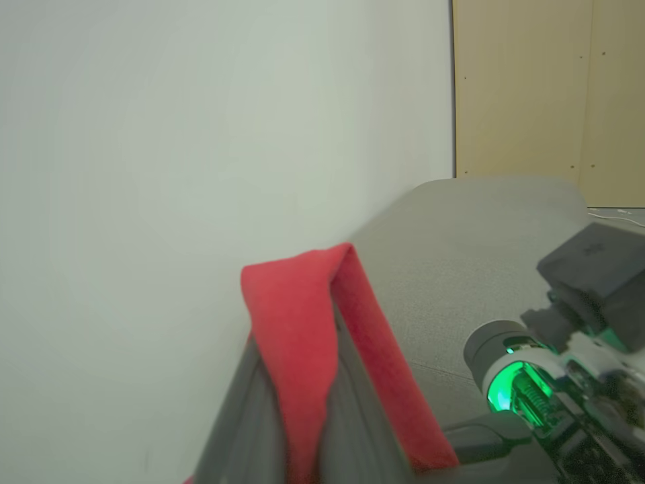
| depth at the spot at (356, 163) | 96 centimetres |
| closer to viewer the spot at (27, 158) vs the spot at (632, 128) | The spot at (27, 158) |
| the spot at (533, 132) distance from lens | 148 centimetres |
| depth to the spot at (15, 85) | 35 centimetres |
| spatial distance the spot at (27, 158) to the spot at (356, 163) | 76 centimetres |
